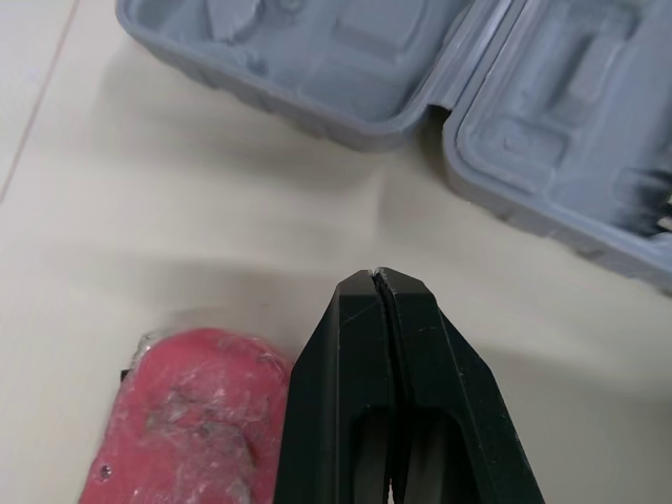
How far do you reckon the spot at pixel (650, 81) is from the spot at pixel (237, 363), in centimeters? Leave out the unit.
15.3
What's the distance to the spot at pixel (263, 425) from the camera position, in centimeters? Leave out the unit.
11.0
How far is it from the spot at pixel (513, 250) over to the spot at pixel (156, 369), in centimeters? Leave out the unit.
11.2
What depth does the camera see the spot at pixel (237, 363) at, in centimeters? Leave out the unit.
11.6
